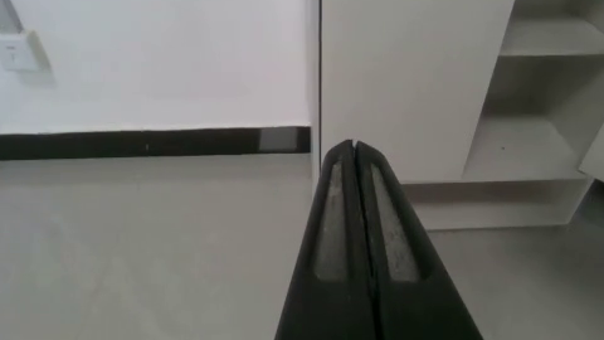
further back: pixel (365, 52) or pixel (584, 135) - Pixel (584, 135).
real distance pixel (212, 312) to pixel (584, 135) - 68.0cm.
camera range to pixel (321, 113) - 58.7cm.
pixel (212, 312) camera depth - 65.4cm.
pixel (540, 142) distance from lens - 73.5cm.
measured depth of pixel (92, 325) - 64.4cm.
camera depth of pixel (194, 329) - 63.5cm.
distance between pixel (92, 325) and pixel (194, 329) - 16.0cm.
